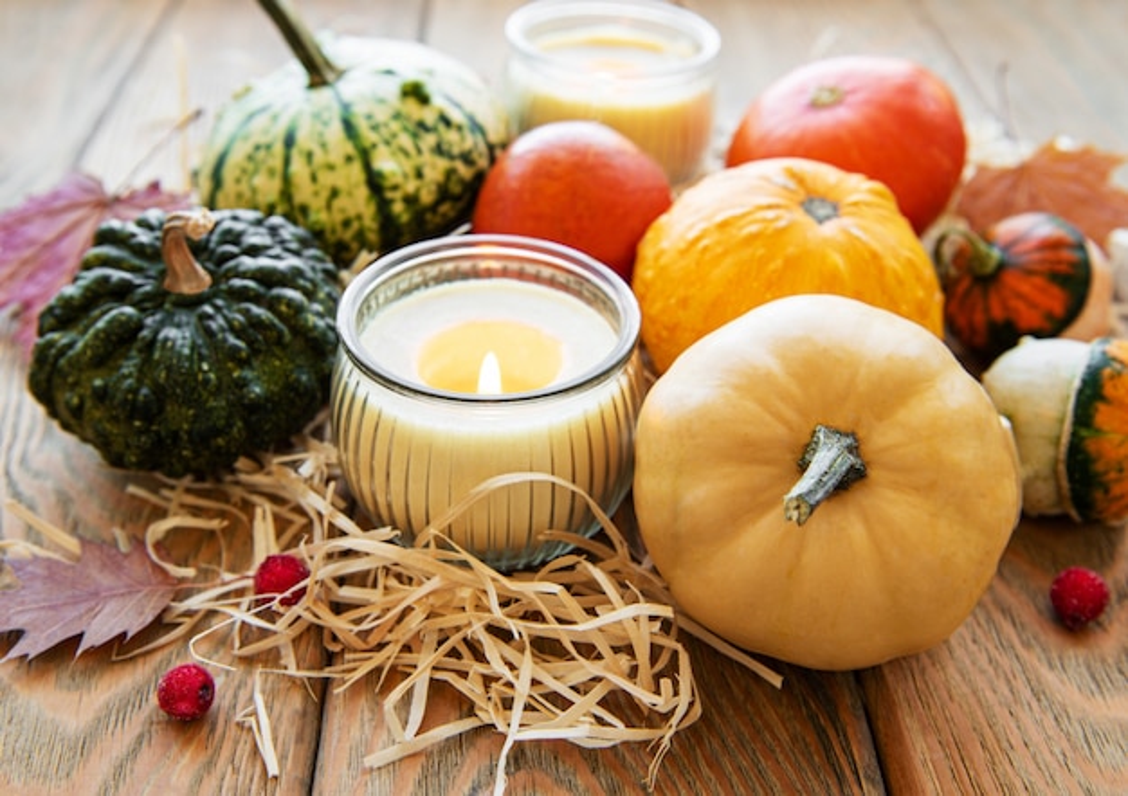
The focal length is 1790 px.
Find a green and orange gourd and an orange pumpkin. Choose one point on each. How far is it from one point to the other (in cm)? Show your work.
Green and orange gourd: at (1022, 283), depth ≈ 63.0 cm
Orange pumpkin: at (777, 253), depth ≈ 57.0 cm
Gap in the image plane ≈ 9.3 cm
Depth gap = 63.0 - 57.0 = 6.0 cm
Straight-line distance = √(gap in the image plane² + depth gap²) = √(9.3² + 6.0²) = 11.1 cm
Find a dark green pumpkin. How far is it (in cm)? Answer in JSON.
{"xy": [188, 341], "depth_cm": 55.8}
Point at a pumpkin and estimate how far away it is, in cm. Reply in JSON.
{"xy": [847, 487], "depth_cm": 48.6}
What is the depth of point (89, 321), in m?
0.564
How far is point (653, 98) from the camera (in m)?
0.708
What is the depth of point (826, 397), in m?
0.493
